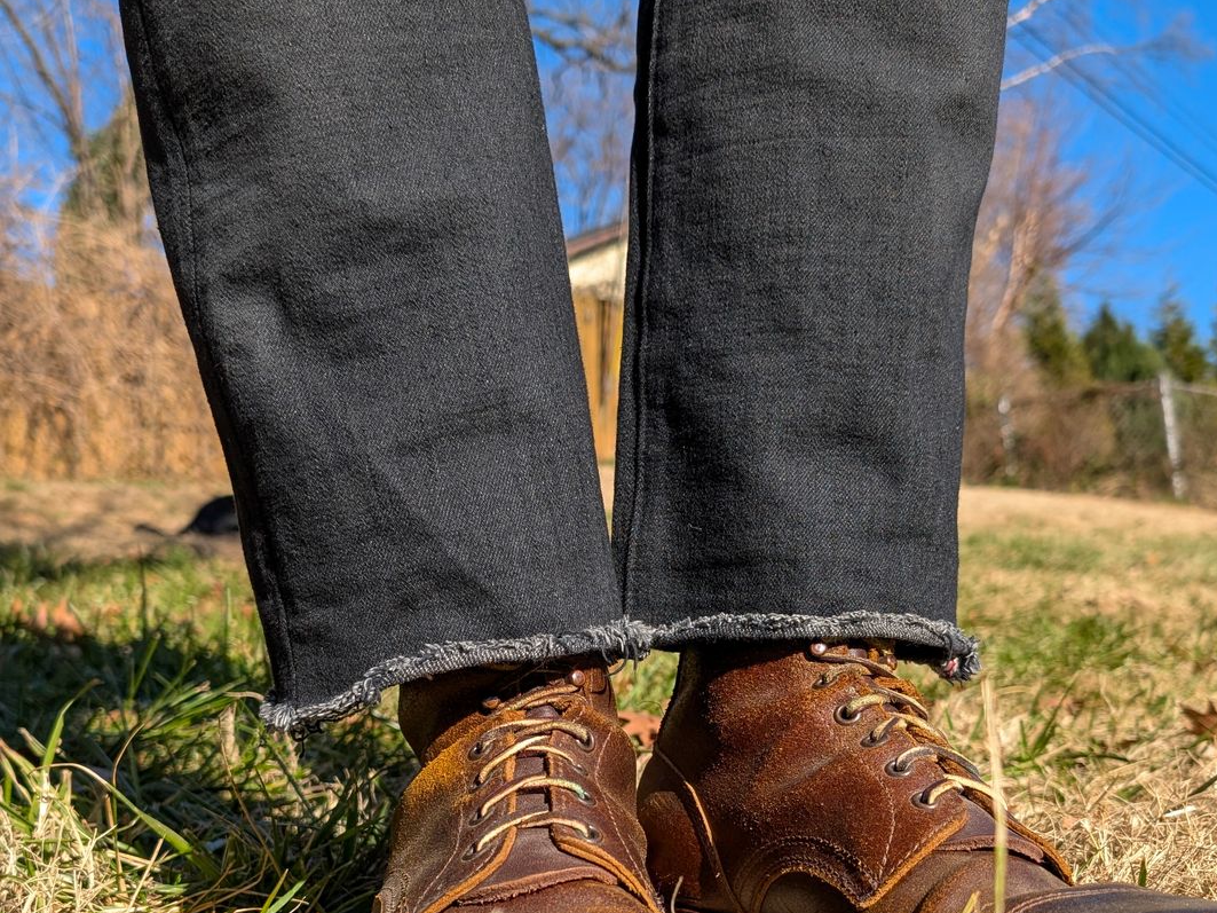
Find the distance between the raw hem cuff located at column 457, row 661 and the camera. 629 millimetres.
